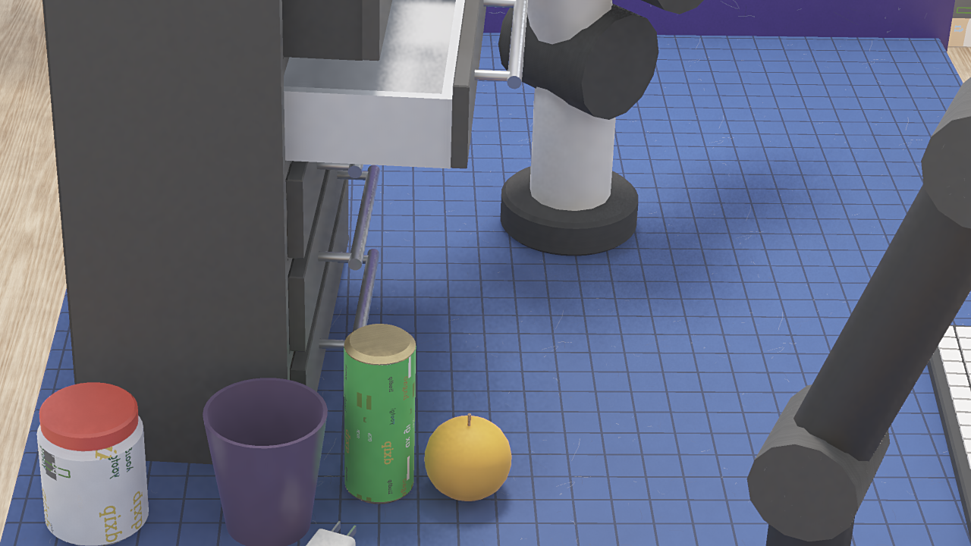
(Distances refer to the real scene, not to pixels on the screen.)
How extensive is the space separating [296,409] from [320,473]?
0.088 metres

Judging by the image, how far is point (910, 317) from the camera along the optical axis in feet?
4.099

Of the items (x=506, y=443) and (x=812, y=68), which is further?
(x=812, y=68)

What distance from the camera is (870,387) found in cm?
128.4

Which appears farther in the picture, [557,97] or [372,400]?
[557,97]

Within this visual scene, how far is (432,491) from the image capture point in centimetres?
161.2

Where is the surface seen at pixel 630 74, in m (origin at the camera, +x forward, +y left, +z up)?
(1.867, -0.129, 0.177)

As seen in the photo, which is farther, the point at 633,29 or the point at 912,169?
the point at 912,169

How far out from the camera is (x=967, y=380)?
1743 mm

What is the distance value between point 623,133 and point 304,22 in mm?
735

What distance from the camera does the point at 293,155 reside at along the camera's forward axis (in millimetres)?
1515

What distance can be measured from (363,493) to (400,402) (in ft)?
0.283

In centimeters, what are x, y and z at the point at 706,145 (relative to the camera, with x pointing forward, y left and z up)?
(212.7, -22.5, 12.9)

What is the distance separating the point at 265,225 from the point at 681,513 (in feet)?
1.267

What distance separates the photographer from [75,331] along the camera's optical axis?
5.171ft

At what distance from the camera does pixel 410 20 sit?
1.730 m

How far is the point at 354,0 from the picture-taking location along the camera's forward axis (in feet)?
4.759
